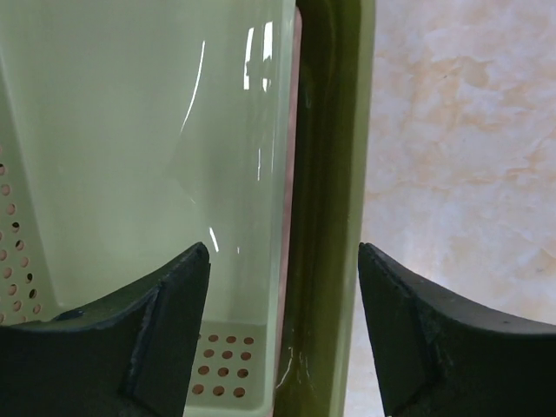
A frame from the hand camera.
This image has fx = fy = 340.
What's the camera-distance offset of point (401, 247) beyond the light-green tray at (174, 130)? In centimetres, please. Roughly 7.4 cm.
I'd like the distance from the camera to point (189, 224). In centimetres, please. Point (189, 224) sits about 27.6 cm away.
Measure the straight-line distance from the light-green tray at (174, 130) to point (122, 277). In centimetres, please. Straight line: 13.4 cm.
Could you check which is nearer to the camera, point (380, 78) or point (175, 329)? Point (175, 329) is nearer the lens.
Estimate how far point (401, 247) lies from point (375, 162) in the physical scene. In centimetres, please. About 8.6 cm.
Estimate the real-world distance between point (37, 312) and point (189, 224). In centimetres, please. I get 14.7 cm.
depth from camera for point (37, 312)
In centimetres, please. Maybe 27.8 cm.
